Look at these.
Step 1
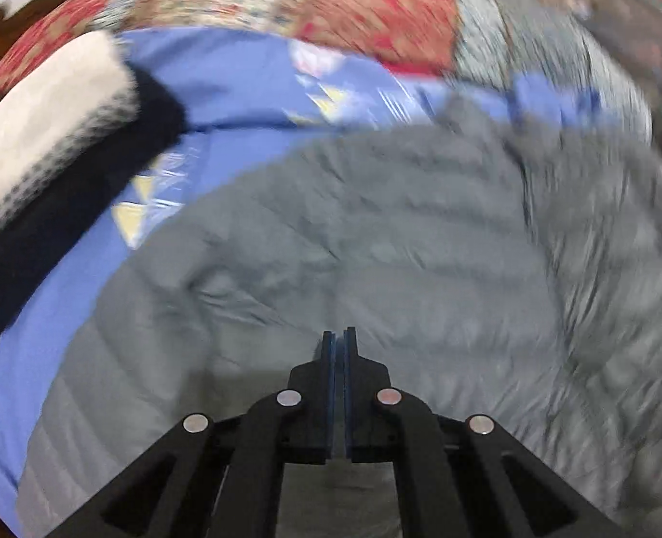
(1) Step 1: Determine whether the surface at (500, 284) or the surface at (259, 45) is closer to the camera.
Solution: The surface at (500, 284)
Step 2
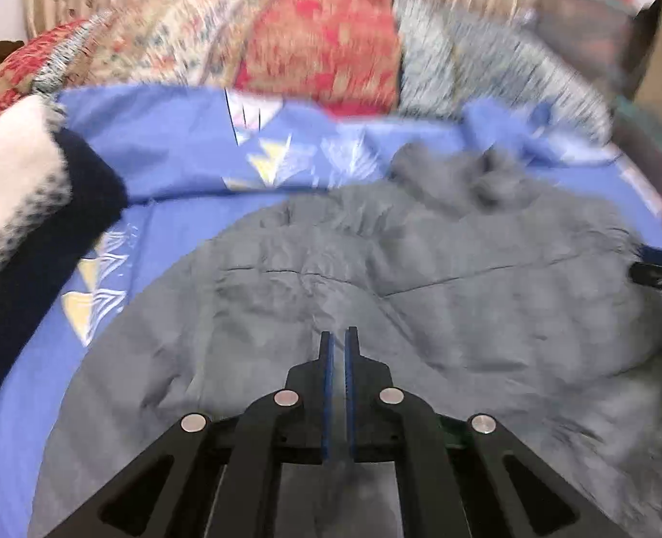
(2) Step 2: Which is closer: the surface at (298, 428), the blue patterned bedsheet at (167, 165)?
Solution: The surface at (298, 428)
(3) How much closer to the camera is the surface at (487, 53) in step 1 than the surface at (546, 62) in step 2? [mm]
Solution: 77 mm
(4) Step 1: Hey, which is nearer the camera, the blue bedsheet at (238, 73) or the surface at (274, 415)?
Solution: The surface at (274, 415)
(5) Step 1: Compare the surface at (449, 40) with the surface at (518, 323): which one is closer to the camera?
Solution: The surface at (518, 323)
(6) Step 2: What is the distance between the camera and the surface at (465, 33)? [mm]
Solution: 368 mm
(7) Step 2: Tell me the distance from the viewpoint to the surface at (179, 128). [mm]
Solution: 305 mm
